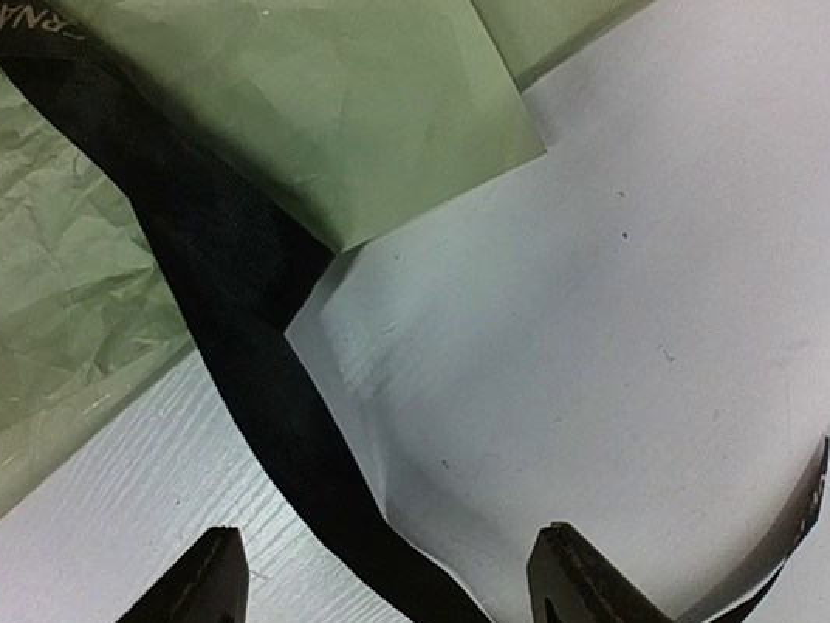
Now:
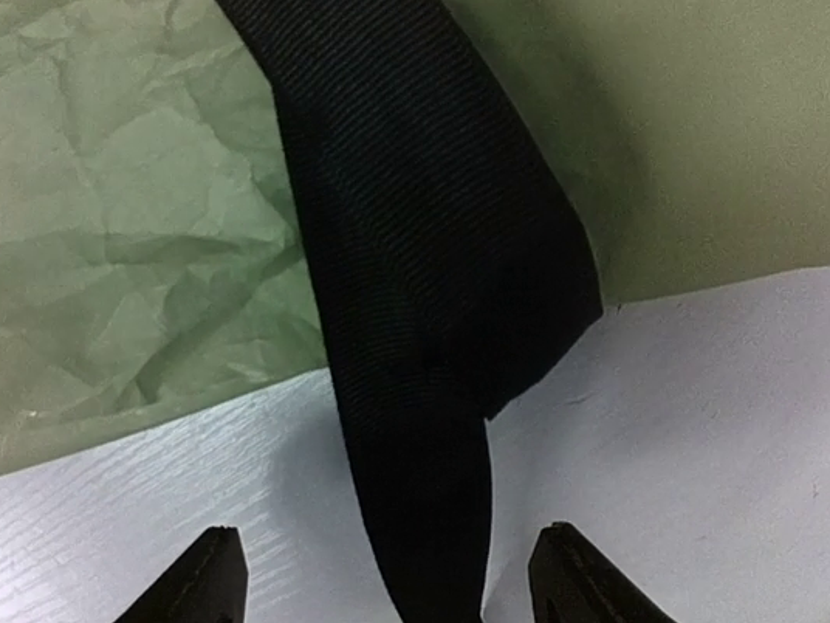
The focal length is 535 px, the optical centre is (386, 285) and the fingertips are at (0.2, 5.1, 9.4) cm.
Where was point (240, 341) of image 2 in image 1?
[144, 326]
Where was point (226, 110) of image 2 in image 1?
[110, 207]
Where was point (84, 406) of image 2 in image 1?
[71, 385]
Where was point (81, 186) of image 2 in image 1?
[53, 268]
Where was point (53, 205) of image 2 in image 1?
[41, 282]
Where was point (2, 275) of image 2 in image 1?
[20, 327]
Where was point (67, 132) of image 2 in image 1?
[40, 241]
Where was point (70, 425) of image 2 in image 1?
[66, 400]
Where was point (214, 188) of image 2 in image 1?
[114, 248]
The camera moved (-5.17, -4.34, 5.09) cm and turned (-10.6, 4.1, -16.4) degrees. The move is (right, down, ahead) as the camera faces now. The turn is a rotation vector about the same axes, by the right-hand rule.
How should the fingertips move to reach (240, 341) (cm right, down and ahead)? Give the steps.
Same point in image 1: (144, 326)
Lens distortion: noticeable, but triangulation still works here
Corrected for the turn = (144, 326) rotated by (10.6, -4.1, 16.4) degrees = (105, 148)
Shift in y = 148 - 341 = -193 px
Pixels from centre = 148 - 285 = -137 px
Depth = (focal length · move down - pixels from centre · move ahead) / shift = (535 · (-4.34) - (-137) · 5.09) / (-193) = (-2321.9 - (-697.33)) / (-193) = -1624.57 / (-193) = 8.4 cm
Right of the camera = (x - centre x) · depth / focal length = (240 - 386) · 8.4 / 535 = -2.3 cm
Down from the camera = (y - centre y) · depth / focal length = (341 - 285) · 8.4 / 535 = 0.9 cm
From the fingertips = (right, down, depth) - fingertips = (-2.3, 0.9, 8.4) - (0.2, 5.1, 9.4) = (-2.5, -4.2, -1.0) cm
Is that point where the fingertips would close? no
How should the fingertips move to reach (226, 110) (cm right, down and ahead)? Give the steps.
Same point in image 1: (110, 207)
Lens distortion: too large to triangulate
Depth by eye ≈ 7.7 cm
Right of the camera ≈ -2.5 cm
Down from the camera ≈ -2.7 cm
From the fingertips = (right, down, depth) - fingertips = (-2.5, -2.7, 7.7) - (0.2, 5.1, 9.4) = (-2.7, -7.8, -1.7) cm
Is that point where the fingertips would close? no
